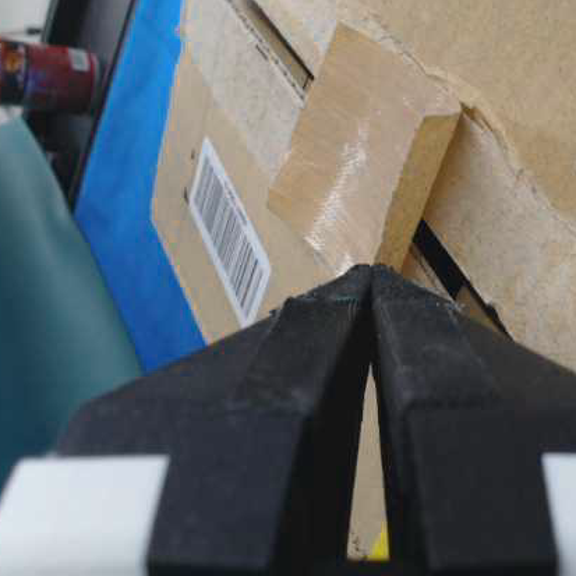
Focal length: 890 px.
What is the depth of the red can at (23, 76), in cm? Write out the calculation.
True size ~ 4.6 cm
Edge pixels: (20, 104), (29, 43)
Size in pixels = sqrt((29 - 20)**2 + (104 - 43)**2) = 62 px
Distance from the camera = focal length * true size / size in pixels = 890 * 4.6 / 62 = 66.0 cm
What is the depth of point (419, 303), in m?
0.12
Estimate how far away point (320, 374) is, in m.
0.09
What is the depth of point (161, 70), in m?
0.57
